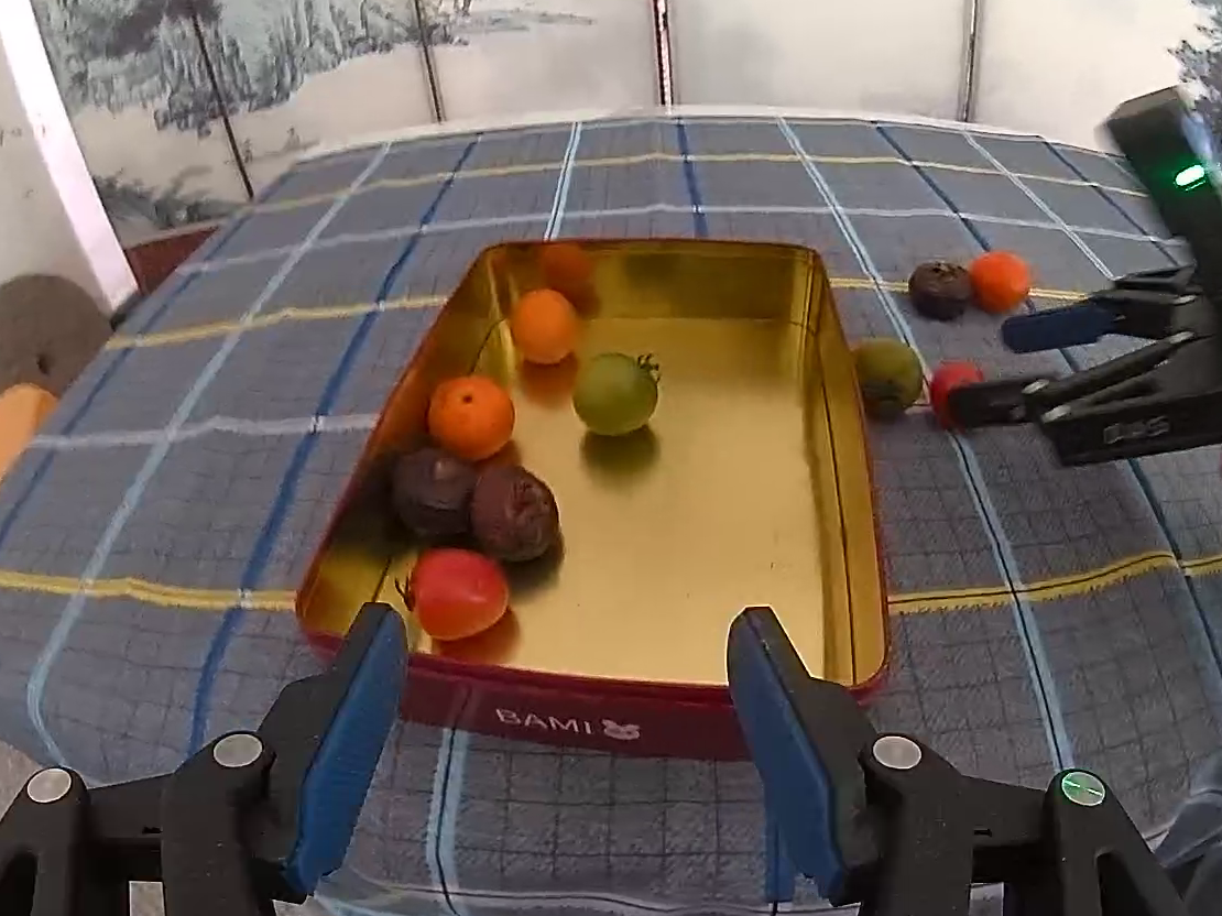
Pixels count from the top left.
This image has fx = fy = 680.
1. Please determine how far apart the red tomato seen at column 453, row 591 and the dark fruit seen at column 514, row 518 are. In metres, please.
approx. 0.037 m
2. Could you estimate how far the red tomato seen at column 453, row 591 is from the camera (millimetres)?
approx. 219 mm
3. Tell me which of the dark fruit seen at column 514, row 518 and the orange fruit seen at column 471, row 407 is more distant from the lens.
the orange fruit
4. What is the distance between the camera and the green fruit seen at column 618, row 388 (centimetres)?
approx. 28.1 cm
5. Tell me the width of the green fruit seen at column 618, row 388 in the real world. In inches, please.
approx. 1.4 in
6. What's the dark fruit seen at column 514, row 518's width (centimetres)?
approx. 3.2 cm
